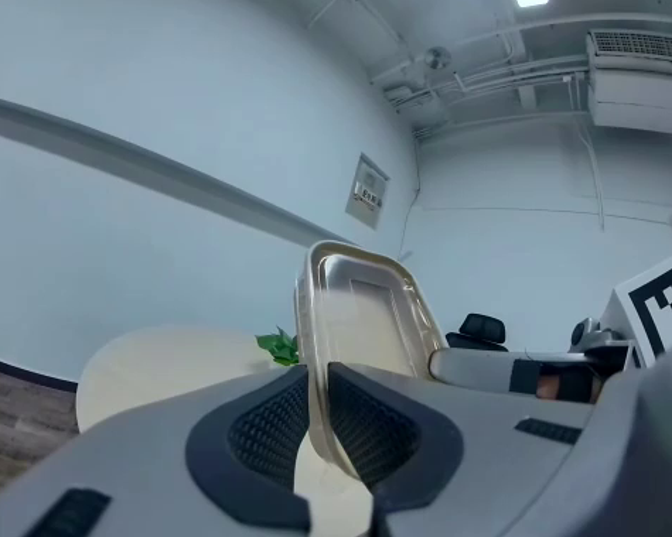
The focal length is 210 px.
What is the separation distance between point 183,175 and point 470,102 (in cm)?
243.9

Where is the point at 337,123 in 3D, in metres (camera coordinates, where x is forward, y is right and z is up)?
(1.416, 0.031, 1.088)

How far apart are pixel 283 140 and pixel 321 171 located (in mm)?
342

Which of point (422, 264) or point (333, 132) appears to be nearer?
point (333, 132)

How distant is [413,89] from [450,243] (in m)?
1.473

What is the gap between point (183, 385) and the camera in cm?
44.2

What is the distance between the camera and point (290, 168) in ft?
4.044

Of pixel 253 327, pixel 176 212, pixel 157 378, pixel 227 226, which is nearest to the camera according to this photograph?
pixel 157 378

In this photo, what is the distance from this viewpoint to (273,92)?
1046mm

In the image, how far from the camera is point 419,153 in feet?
7.361

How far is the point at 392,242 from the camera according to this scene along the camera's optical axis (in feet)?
6.863

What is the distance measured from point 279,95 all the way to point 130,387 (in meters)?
1.573

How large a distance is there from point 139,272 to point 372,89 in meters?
2.310

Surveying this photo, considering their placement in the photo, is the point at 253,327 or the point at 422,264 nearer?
the point at 253,327

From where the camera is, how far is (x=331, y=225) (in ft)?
5.014

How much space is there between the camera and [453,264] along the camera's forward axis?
176.8 cm

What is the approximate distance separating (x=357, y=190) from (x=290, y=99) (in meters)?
0.830

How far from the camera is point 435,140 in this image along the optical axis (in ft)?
6.986

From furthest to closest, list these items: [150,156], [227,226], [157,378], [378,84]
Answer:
[378,84] → [227,226] → [150,156] → [157,378]

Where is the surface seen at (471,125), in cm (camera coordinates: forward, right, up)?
(177.4, 143.3, 145.1)

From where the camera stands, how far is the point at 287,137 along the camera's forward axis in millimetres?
1176

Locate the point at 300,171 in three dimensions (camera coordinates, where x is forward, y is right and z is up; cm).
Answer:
(128.2, -22.0, 62.6)

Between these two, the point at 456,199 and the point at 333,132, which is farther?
the point at 456,199
